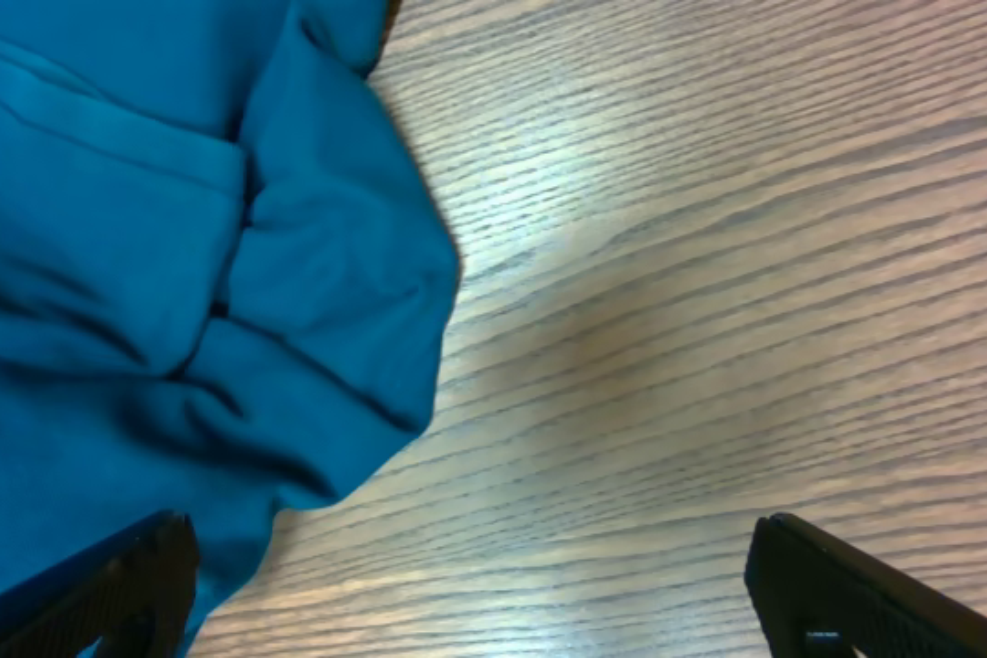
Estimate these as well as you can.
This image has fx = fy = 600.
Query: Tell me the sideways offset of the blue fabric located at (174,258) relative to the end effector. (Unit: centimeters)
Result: 12.8 centimetres left, approximately.
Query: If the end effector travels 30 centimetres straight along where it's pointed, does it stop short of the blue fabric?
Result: no
